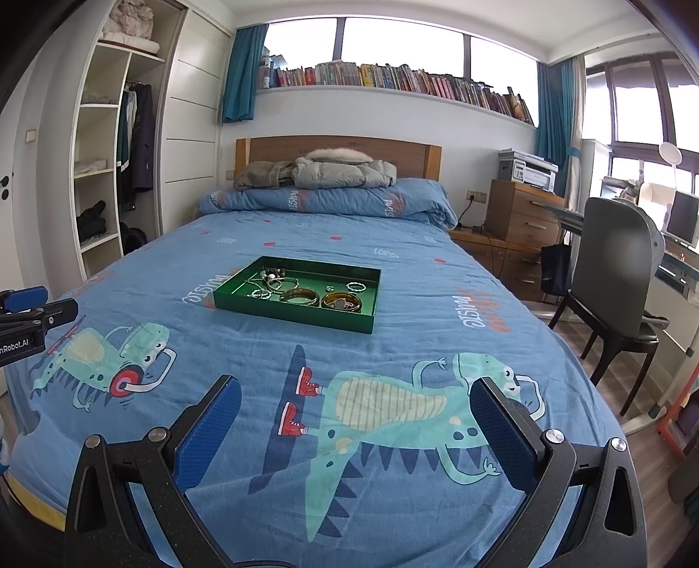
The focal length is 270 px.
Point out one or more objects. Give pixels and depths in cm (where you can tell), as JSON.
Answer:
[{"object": "chair", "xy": [612, 284]}, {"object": "green tray", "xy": [245, 302], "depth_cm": 44.7}, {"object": "printer", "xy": [529, 168], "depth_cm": 147.1}]

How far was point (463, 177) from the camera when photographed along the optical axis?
181.8 cm

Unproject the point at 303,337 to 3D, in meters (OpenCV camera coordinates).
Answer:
(-0.081, 0.061, 0.411)

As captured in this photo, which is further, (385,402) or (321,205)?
(321,205)

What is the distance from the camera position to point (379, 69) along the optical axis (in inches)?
59.04

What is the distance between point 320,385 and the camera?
329 millimetres

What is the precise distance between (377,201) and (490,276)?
0.87 meters

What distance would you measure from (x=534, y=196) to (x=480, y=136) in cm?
64.1

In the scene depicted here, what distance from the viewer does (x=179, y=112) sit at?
117.6 centimetres

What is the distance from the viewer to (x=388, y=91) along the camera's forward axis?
1563mm

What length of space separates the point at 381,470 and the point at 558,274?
177.5 cm

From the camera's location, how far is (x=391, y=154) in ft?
5.68

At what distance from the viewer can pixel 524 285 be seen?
1.74 m

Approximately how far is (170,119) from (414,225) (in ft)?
5.58

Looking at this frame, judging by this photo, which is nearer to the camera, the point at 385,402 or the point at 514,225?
the point at 385,402

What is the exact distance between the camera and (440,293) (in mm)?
607

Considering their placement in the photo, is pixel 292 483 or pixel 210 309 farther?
pixel 210 309

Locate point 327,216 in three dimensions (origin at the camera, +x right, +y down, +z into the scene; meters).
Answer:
(-0.153, -0.446, 1.411)
